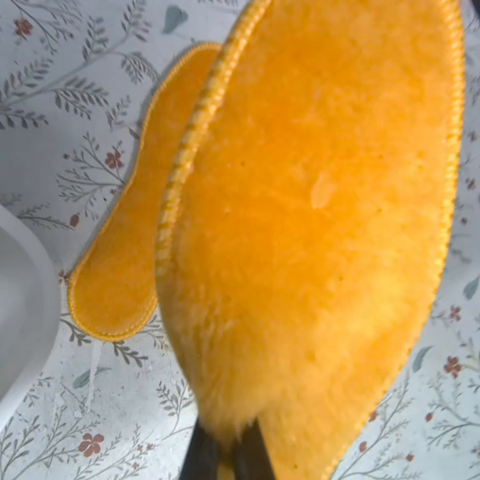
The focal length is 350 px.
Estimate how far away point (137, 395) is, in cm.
23.7
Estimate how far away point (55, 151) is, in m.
0.25
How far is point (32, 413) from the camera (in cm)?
21.6
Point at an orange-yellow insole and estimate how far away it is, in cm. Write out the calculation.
Position in the image: (111, 284)
Edge pixels: (101, 339), (165, 77)
Size in the image = sqrt((165 - 101)**2 + (339 - 77)**2) = 270 px
True size ~ 19.1 cm
Distance from the camera = focal length * true size / size in the image = 350 * 19.1 / 270 = 24.8 cm
